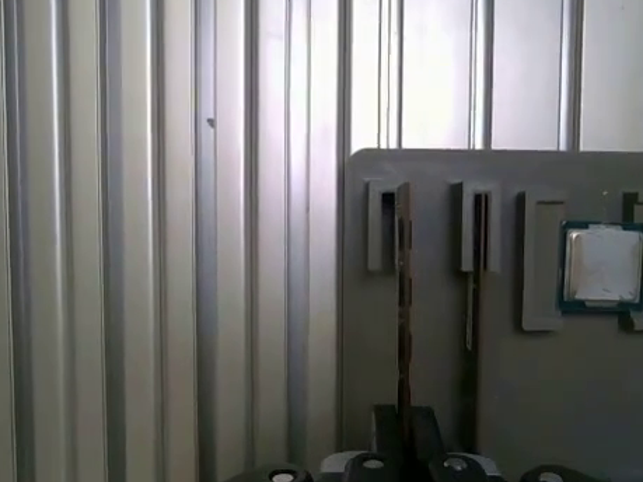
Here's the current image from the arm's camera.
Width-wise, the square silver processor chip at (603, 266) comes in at 0.032 m.
